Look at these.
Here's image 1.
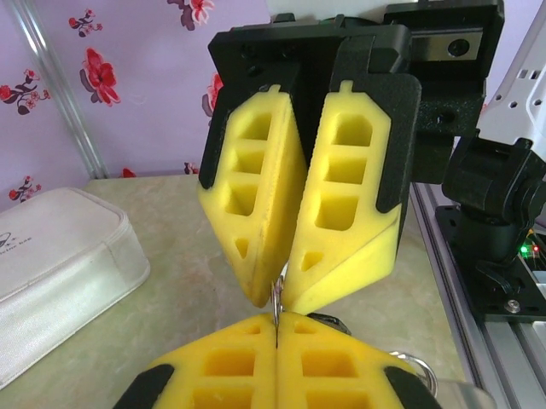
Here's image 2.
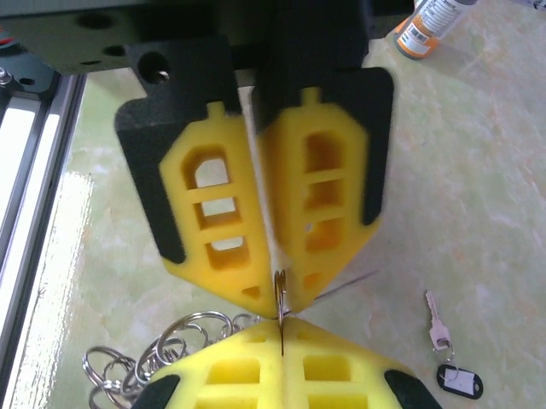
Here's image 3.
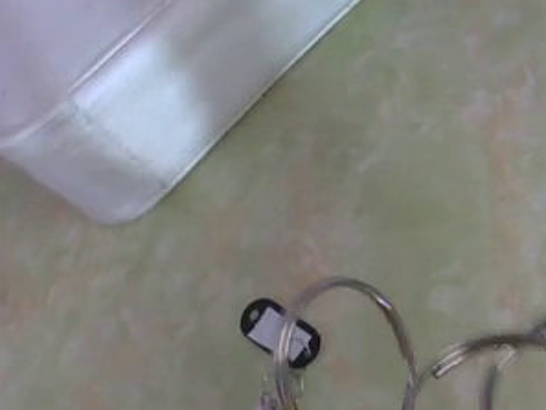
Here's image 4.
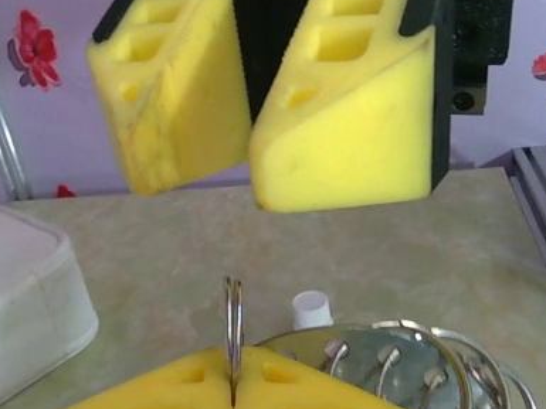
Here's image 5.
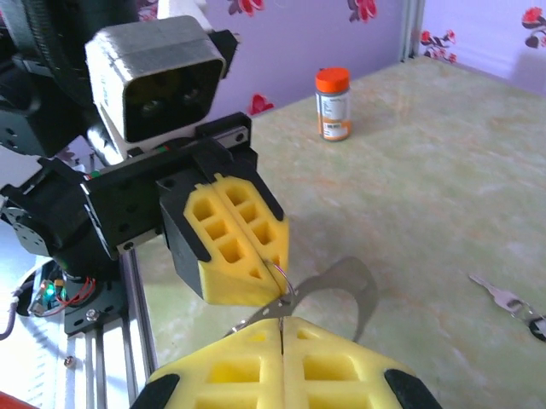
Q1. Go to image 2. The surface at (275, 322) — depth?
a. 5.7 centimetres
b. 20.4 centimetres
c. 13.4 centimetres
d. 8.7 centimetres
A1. d. 8.7 centimetres

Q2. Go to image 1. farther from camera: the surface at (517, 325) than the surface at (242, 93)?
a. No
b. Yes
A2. b. Yes

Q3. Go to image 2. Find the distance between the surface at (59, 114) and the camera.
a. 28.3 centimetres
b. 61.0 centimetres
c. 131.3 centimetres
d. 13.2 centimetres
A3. a. 28.3 centimetres

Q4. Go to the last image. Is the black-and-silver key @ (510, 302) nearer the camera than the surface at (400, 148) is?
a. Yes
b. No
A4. a. Yes

